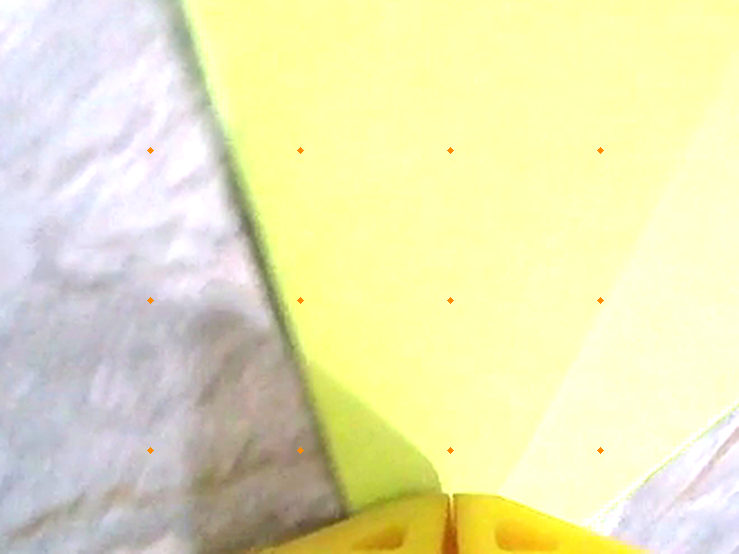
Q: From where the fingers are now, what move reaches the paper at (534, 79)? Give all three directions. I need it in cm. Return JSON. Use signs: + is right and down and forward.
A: {"right_cm": 1, "down_cm": -5, "forward_cm": 2}
